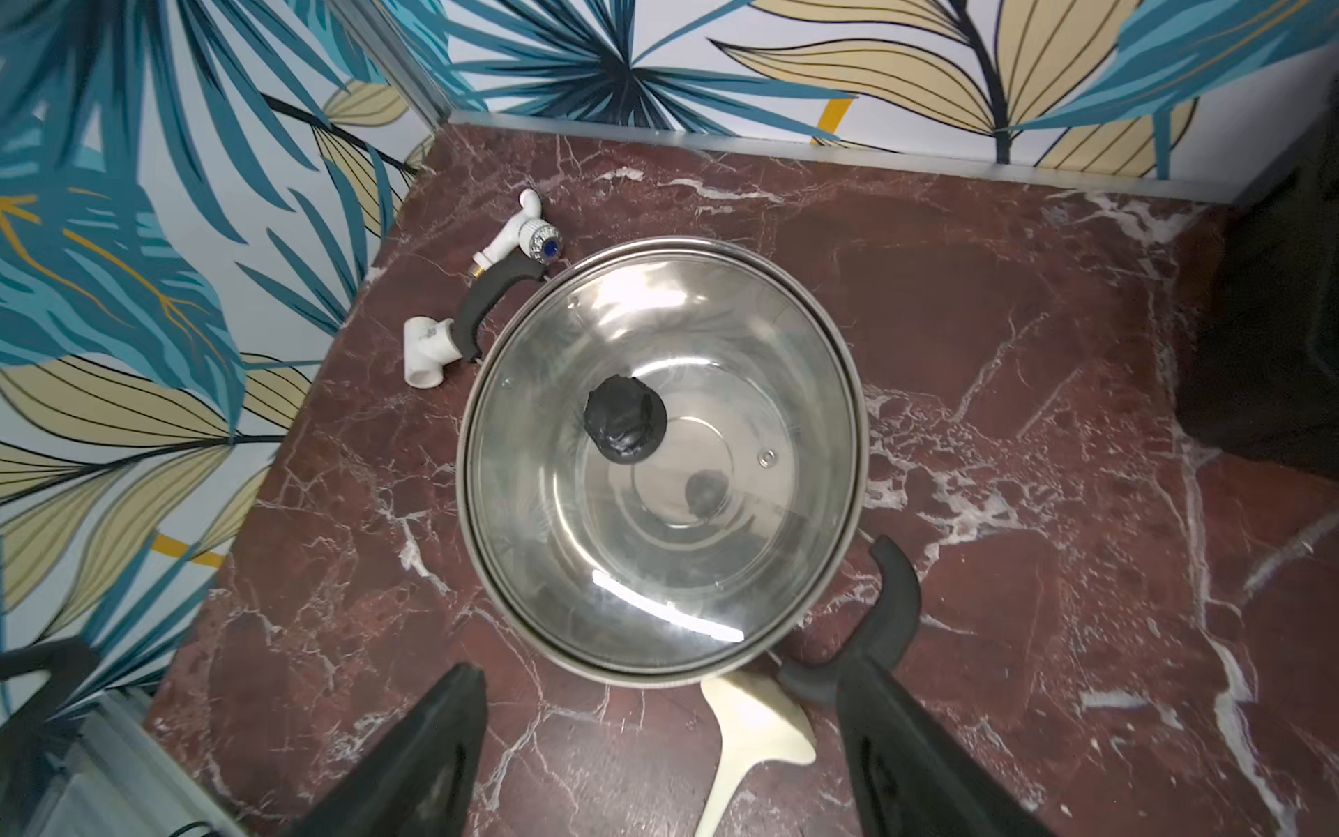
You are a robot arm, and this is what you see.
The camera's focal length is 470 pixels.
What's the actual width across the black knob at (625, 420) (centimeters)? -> 4.2 centimeters.
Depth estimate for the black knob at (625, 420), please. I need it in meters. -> 0.252 meters.
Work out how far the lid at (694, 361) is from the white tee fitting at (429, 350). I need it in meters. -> 0.267 meters.
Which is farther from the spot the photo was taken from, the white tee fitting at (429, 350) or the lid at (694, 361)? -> The white tee fitting.
